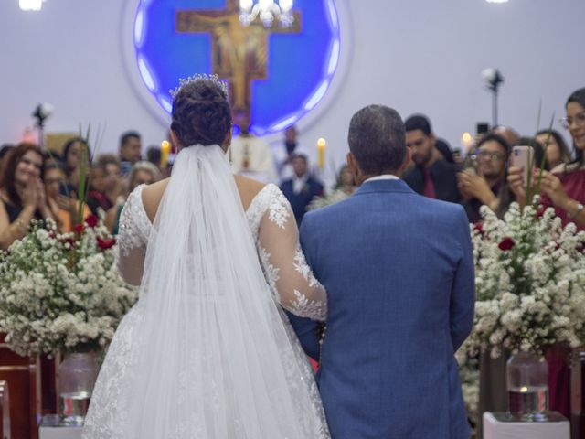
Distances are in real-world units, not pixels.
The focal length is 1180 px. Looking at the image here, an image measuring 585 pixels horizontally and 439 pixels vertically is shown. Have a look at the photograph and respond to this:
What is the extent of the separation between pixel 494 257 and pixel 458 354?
0.62 metres

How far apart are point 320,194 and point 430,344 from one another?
8.68m

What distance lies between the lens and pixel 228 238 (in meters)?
3.85

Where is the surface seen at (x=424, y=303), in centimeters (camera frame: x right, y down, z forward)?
(42, 26, 372)

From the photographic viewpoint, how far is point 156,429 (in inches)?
146

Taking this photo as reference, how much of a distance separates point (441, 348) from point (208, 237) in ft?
2.75

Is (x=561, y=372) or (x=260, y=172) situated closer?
(x=561, y=372)

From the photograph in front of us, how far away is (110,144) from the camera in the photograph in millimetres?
14445

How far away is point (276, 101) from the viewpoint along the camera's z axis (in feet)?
47.9

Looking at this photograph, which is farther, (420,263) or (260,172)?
(260,172)

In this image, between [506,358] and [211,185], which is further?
[506,358]

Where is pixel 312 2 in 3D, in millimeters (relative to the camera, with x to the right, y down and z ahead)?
(242, -2671, 14477)

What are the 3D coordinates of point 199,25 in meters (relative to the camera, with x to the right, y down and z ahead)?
(-1.13, -2.37, 14.38)

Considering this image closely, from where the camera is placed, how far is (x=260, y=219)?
152 inches

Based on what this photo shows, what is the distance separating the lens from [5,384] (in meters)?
4.93

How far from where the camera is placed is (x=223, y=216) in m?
3.87

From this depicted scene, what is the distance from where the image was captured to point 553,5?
1464cm

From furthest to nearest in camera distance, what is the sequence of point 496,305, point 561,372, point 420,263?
point 561,372 > point 496,305 > point 420,263

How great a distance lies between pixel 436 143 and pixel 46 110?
5612 mm

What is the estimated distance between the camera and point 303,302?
12.3 ft

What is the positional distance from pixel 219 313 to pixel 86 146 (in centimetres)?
172

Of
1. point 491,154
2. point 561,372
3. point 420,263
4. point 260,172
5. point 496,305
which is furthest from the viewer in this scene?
point 260,172

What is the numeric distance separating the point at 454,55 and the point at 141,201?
11.1m
